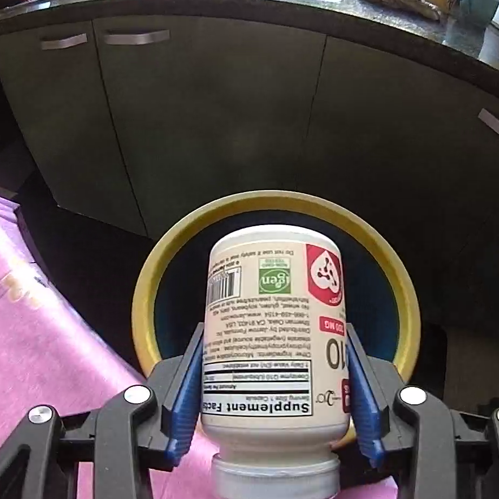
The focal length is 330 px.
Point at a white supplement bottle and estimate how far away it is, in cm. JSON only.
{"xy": [274, 346], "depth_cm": 7.9}
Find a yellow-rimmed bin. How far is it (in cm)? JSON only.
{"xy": [277, 205], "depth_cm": 31.6}
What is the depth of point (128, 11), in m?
0.388
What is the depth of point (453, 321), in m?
0.839
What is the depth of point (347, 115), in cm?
46.0
